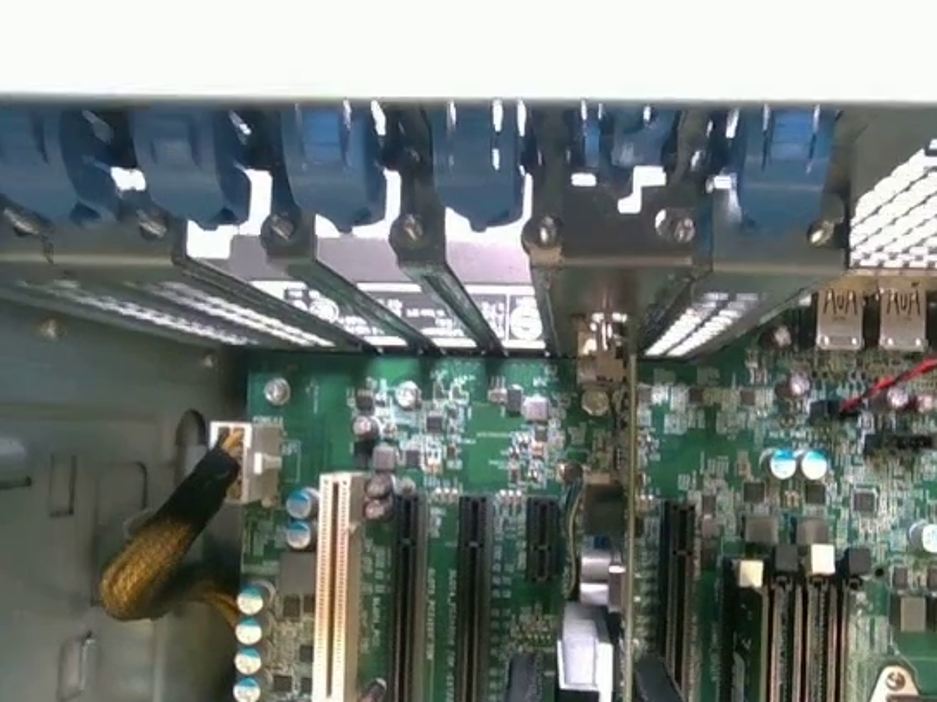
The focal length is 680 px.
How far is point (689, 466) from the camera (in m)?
0.210
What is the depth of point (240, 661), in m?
0.205
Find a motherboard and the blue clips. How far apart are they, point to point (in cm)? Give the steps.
Motherboard: pixel (449, 440), depth ≈ 21.3 cm
Blue clips: pixel (485, 162), depth ≈ 8.9 cm
Offset across the image ≈ 4.5 cm
Depth offset = 21.3 − 8.9 = 12.4 cm
Straight-line distance = √(offset across the image² + depth offset²) = √(4.5² + 12.4²) = 13.2 cm
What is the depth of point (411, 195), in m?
0.101
